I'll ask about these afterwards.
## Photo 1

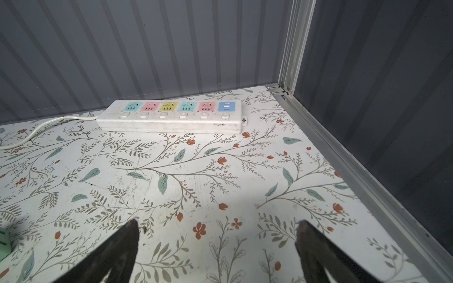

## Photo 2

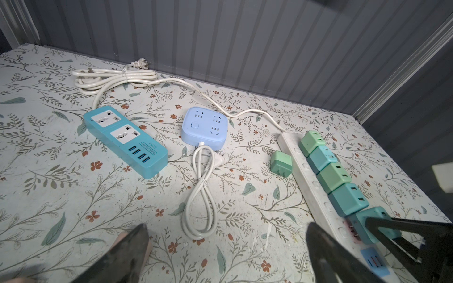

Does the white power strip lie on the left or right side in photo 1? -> left
